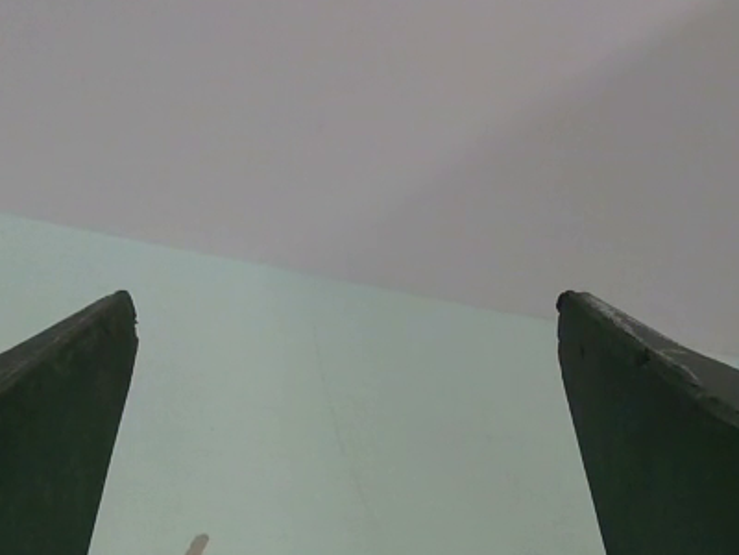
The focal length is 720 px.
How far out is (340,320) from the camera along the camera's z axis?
2.509 feet

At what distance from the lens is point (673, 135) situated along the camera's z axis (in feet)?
2.662

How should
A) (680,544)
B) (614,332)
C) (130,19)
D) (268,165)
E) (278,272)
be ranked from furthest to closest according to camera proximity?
(278,272) > (268,165) > (130,19) > (614,332) > (680,544)

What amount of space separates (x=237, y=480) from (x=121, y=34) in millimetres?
411

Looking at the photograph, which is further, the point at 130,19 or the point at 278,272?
the point at 278,272

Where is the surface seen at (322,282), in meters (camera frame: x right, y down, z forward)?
(-0.054, 0.004, 0.818)

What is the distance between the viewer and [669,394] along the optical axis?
0.102 m

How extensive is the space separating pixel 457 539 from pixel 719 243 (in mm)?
560

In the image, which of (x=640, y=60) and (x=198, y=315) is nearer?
(x=198, y=315)

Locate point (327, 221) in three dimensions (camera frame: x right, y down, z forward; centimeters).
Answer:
(-4.6, -6.3, 79.1)

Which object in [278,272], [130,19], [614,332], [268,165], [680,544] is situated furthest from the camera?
[278,272]

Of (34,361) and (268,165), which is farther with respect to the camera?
(268,165)

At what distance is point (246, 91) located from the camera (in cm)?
69.8

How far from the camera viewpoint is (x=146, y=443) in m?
0.534

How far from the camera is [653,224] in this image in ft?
2.863

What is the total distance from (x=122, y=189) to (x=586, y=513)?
1.762 feet

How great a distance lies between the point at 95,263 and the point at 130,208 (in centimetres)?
7.6

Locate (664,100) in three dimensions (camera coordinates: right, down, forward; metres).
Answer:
(0.323, -0.194, 0.784)

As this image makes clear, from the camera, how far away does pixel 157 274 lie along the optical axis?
72.1 cm

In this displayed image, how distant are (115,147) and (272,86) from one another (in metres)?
0.168

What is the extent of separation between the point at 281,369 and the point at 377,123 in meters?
0.269

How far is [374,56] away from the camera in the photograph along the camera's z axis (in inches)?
27.61

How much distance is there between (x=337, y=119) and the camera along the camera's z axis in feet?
2.395
